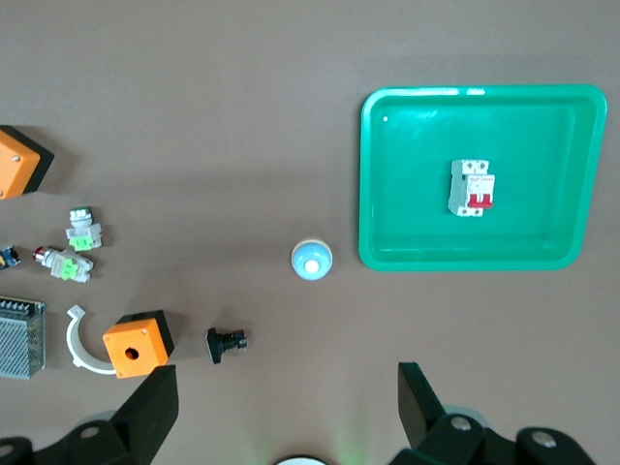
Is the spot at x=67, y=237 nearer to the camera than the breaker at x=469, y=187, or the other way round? The breaker at x=469, y=187.
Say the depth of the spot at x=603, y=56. Approximately 0.509 meters.
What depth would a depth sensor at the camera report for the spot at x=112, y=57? Approximately 0.521 meters.
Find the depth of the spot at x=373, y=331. Approximately 0.631 meters.
